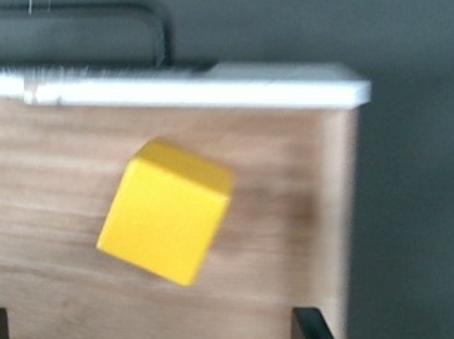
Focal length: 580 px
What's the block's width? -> Approximately 4.9 centimeters.
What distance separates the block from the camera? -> Approximately 26.5 centimeters.
